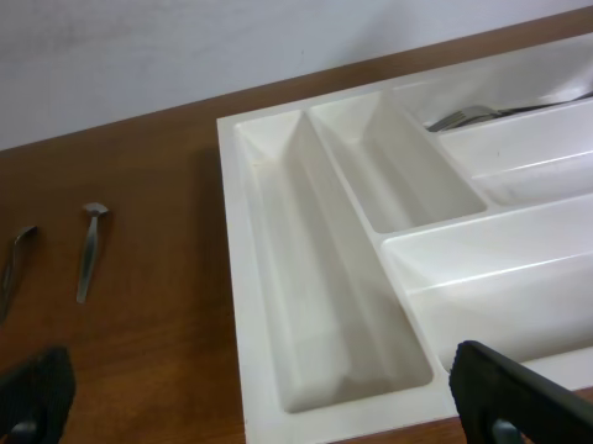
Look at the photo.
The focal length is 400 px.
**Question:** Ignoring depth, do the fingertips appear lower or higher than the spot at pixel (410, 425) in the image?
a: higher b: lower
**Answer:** a: higher

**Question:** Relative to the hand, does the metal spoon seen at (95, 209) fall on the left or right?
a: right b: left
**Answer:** b: left

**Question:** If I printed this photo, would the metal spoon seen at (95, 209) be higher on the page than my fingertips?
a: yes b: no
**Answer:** a: yes

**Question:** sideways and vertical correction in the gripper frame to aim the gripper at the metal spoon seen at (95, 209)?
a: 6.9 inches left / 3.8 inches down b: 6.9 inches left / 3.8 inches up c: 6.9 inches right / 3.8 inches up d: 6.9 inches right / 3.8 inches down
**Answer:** a: 6.9 inches left / 3.8 inches down

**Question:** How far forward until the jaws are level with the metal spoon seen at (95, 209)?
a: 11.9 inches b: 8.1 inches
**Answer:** a: 11.9 inches

